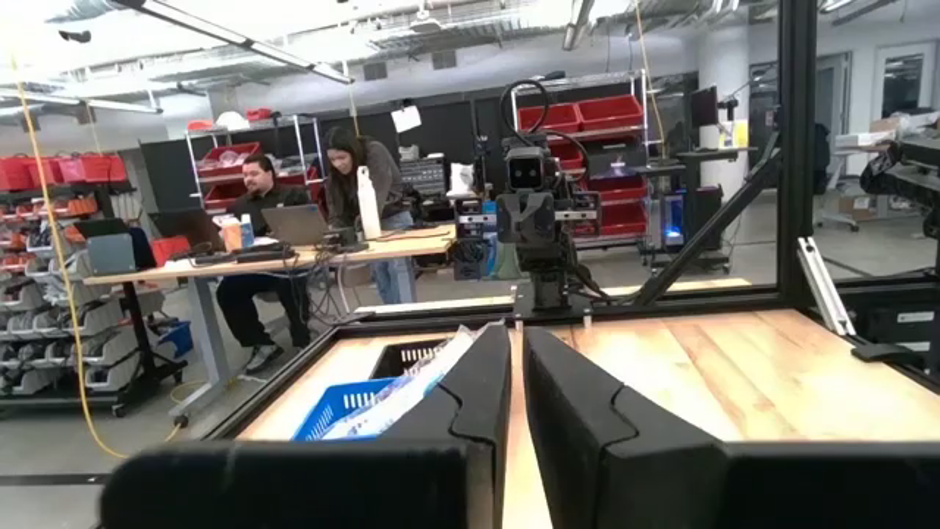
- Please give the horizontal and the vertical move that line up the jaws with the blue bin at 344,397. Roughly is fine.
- The offset is 146 mm to the left and 238 mm down.
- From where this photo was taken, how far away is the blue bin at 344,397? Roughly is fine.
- I'd say 492 mm.
